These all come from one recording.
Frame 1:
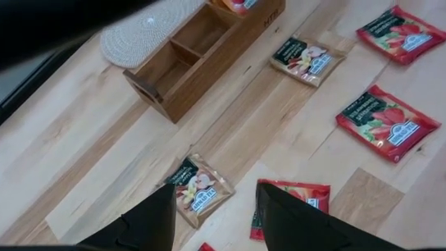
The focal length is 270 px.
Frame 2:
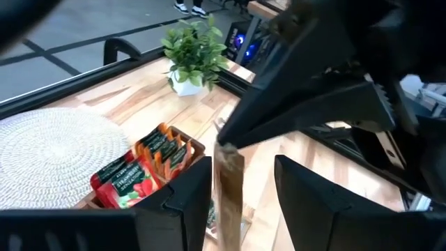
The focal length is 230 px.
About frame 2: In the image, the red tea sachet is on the left.
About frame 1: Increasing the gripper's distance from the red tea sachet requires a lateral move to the left.
